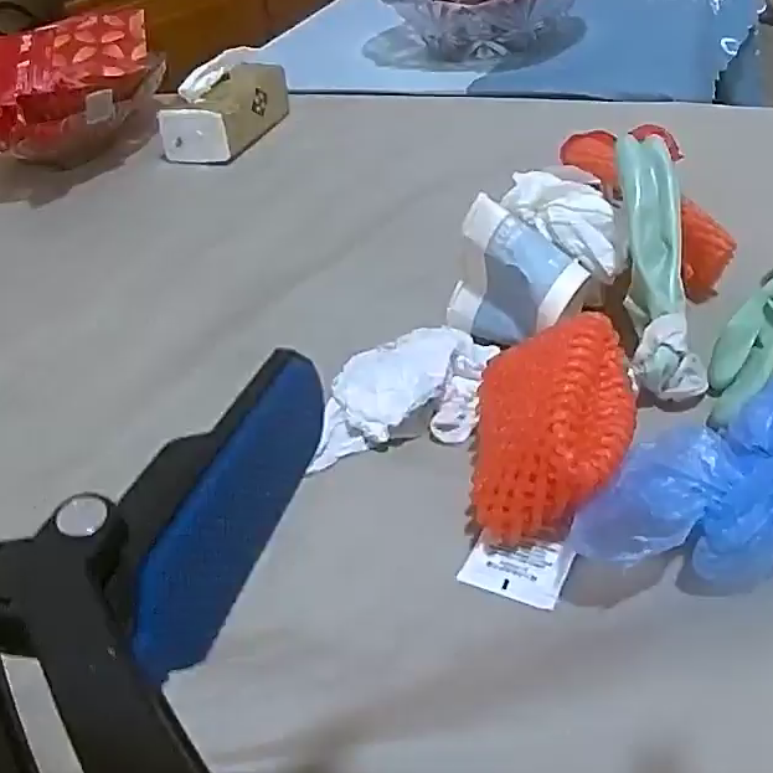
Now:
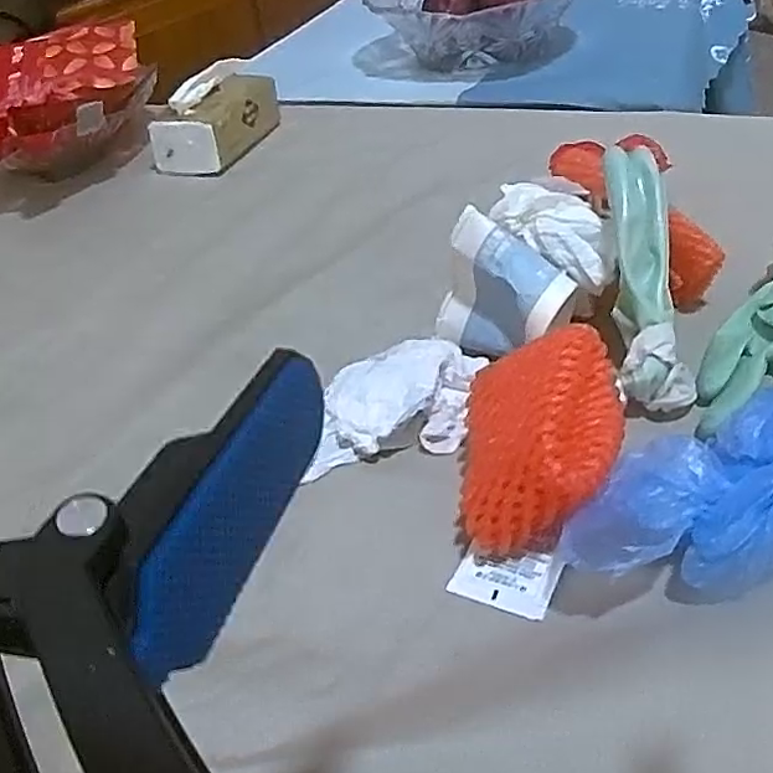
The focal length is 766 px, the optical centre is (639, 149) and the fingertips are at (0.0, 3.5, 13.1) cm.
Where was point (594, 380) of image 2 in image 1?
[606, 369]
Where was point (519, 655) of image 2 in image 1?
[526, 648]
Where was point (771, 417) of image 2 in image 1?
out of view
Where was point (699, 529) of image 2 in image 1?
[710, 519]
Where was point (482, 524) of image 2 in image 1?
[492, 513]
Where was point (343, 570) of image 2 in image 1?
[353, 558]
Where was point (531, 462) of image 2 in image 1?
[542, 451]
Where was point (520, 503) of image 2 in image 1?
[531, 492]
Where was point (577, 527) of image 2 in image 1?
[588, 517]
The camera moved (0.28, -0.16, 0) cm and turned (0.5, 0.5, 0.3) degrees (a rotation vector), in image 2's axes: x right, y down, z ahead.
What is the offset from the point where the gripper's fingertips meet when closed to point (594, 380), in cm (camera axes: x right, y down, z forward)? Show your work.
Match in image 1: (606, 369)
Lens distortion: small
Corrected for the turn = (606, 369) rotated by (-0.5, -0.5, -0.3) degrees = (600, 377)
Disparity in x = 600 - 594 = 6 px, too small to triangulate
Estimated depth ~ 34.6 cm
Right of the camera ~ -2.1 cm
Down from the camera ~ 10.8 cm
From the fingertips = (right, down, depth) - fingertips = (-2.1, 10.8, 34.6) - (0.0, 3.5, 13.1) = (-2.1, 7.3, 21.5) cm
Between the fingers? no
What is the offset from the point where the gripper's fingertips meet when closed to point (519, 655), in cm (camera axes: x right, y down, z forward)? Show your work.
Match in image 1: (526, 648)
Lens distortion: too large to triangulate
Estimated depth ~ 25.7 cm
Right of the camera ~ -4.9 cm
Down from the camera ~ 20.4 cm
From the fingertips = (right, down, depth) - fingertips = (-4.9, 20.4, 25.7) - (0.0, 3.5, 13.1) = (-4.9, 16.9, 12.6) cm
Between the fingers? no
